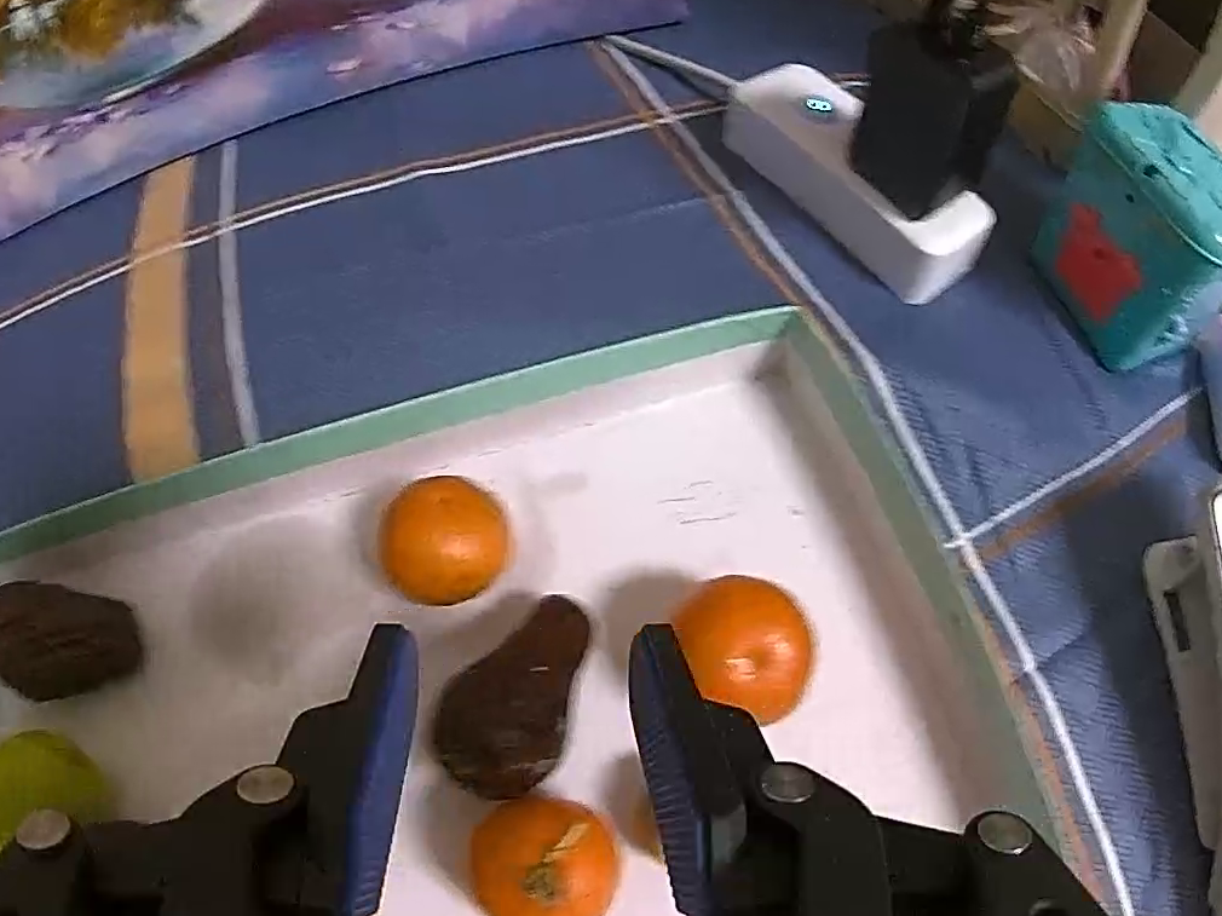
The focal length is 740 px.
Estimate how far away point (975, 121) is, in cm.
18.8
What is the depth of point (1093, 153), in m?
0.195
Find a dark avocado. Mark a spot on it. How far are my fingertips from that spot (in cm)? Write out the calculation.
Where the fingertips would meet: pixel (523, 658), depth: about 12.9 cm
Dark avocado: pixel (508, 714), depth: about 15.7 cm
Forward = object depth - fingertip depth = 15.7 - 12.9 = 2.8 cm
Right of the fingertips: about -0.3 cm
Down from the fingertips: about 2.1 cm
Straight-line distance = sqrt(forward^2 + right^2 + down^2) = sqrt(2.8^2 + (-0.3)^2 + 2.1^2) = 3.5 cm
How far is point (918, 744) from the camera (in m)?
0.171
